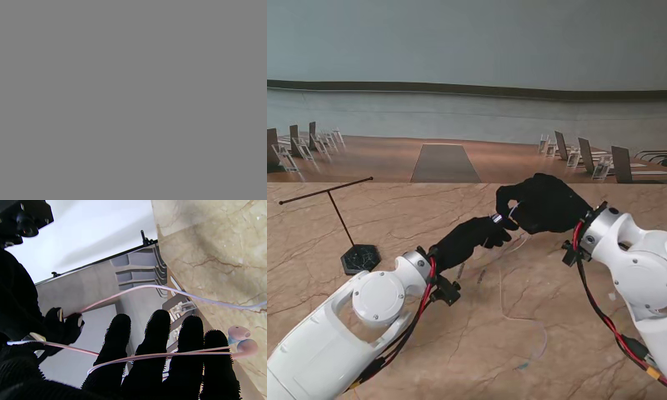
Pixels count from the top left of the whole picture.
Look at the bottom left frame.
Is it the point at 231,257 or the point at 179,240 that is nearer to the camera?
the point at 231,257

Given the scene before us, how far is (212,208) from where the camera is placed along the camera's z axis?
328mm

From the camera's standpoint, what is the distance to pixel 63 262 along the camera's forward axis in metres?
1.589

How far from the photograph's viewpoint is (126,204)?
54.17 inches

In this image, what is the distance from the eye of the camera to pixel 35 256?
4.938ft

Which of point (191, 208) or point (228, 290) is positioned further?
point (191, 208)

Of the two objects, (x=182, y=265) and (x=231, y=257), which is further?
(x=182, y=265)

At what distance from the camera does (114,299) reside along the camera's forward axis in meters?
0.814

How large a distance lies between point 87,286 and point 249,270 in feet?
2.622

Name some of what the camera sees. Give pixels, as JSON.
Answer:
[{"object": "pink cable", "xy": [158, 355]}]

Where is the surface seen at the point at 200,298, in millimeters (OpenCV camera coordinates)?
(214, -5, 530)

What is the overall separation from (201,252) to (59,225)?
1.309m

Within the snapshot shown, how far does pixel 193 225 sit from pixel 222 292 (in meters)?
0.188

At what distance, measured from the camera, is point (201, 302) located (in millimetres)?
550

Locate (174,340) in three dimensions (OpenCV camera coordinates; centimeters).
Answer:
(14.0, 14.1, 56.9)

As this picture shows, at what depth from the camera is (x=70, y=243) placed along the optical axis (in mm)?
1492

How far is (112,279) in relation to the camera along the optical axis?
946 millimetres

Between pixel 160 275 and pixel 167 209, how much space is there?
364mm
